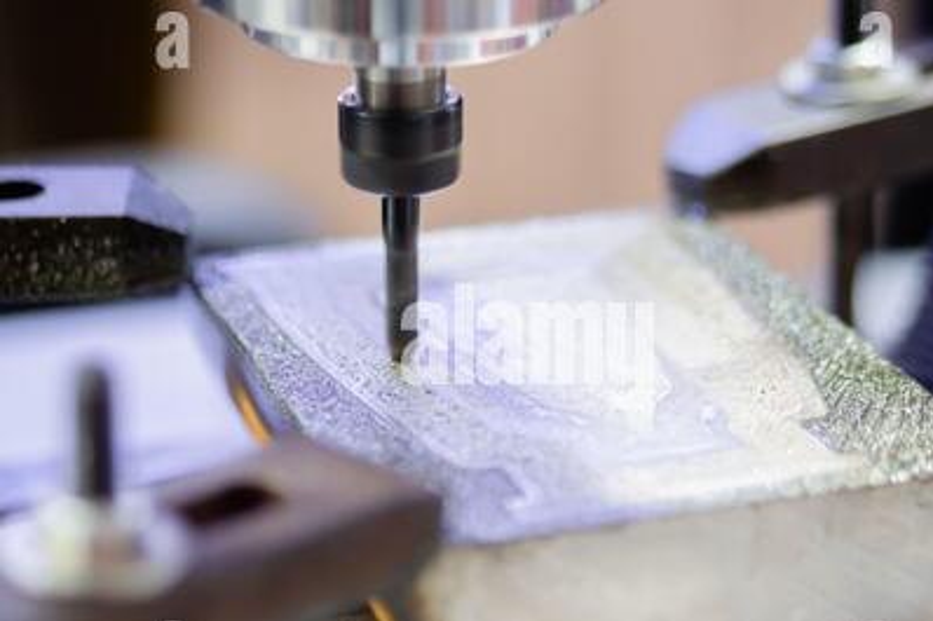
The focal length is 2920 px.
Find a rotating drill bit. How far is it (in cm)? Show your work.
Pixel: (402, 169)
Endpoints: (402, 71), (402, 359)
Apparent span = 359 - 71 = 288 px
Real span ≈ 4.4 cm
Depth = focal length * real span / apparent span = 2920 * 4.4 / 288 = 44.6 cm
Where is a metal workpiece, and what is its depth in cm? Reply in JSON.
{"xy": [631, 467], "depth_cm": 43.1}
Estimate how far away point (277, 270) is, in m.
0.503
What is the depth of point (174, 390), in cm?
57.8
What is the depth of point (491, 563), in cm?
41.0
